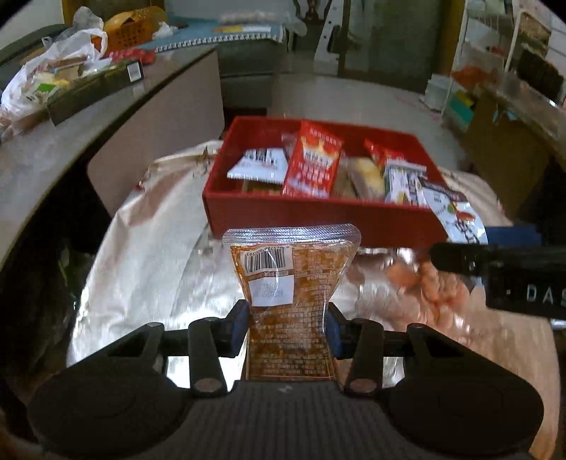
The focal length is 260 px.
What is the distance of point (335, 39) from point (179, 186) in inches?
83.96

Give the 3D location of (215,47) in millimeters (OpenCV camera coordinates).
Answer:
(-189, -537, 548)

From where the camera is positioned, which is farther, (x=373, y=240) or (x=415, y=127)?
(x=415, y=127)

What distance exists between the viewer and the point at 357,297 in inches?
10.16

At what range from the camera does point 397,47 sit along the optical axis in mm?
1324

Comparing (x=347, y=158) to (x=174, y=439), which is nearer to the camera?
(x=174, y=439)

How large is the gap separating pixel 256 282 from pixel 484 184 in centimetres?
50.8

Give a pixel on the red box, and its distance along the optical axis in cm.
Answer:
[318, 212], 25.5 cm

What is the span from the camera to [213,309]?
0.246 meters

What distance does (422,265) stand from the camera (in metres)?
0.282

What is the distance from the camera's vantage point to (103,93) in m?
0.315

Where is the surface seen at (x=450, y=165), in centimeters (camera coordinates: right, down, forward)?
(70.1, -34.1, 91.7)

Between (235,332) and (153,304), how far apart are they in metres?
0.181

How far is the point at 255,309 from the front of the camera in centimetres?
15.0

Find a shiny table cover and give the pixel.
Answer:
(149,255)

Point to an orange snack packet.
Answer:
[288,304]

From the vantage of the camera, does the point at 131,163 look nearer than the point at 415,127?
Yes

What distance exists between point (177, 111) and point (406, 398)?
55.2cm

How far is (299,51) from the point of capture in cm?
214.6

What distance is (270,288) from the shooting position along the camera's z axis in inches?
5.96
